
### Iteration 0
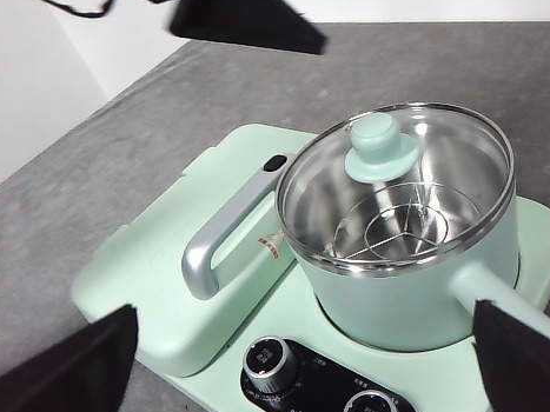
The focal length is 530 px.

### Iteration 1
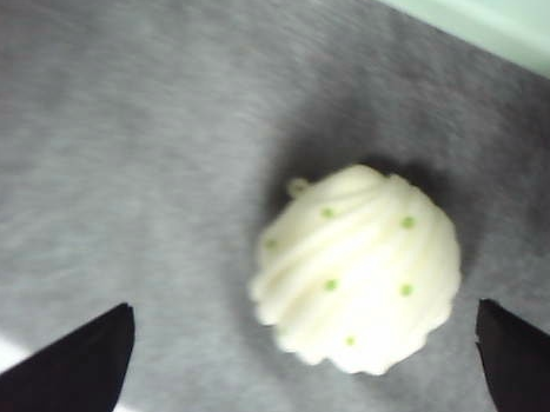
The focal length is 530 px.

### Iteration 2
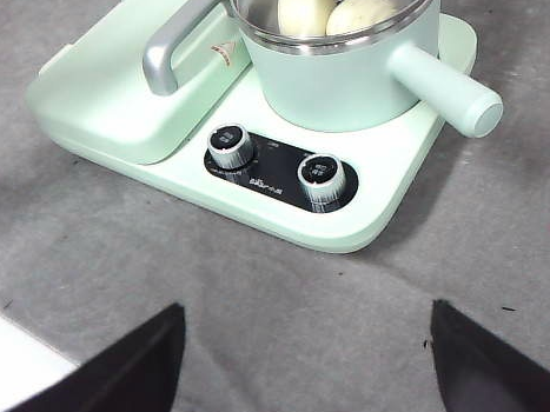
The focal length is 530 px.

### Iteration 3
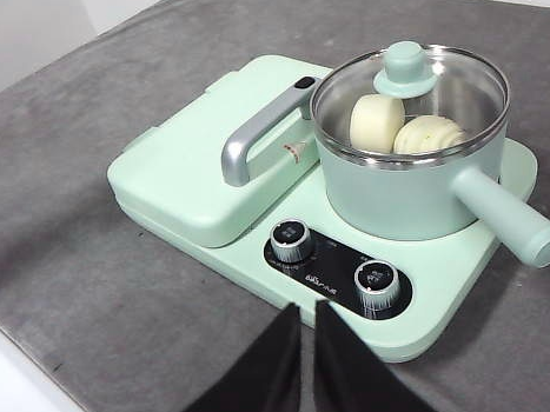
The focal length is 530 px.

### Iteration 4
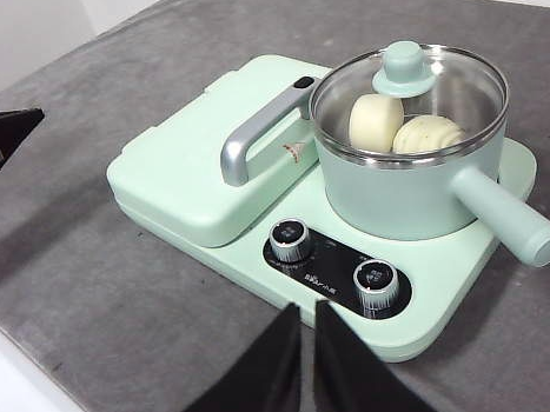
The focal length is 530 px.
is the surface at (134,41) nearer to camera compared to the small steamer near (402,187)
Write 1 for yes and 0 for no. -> 0
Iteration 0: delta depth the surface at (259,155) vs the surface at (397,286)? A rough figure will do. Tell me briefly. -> Around 8 in, I think.
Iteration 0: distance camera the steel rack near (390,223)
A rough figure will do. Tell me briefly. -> About 15 in from the camera.
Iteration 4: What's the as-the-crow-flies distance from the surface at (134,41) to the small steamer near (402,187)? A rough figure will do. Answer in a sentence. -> It comes to 28 in.
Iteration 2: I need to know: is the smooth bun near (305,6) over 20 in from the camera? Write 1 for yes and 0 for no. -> 0
